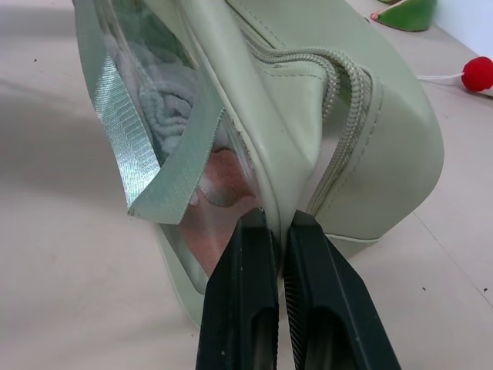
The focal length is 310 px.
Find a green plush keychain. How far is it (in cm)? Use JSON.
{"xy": [418, 19], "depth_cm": 53.9}
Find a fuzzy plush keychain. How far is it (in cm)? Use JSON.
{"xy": [476, 75], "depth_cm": 41.4}
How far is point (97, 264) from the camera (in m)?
0.188
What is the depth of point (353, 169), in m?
0.107
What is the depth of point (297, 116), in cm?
9.2
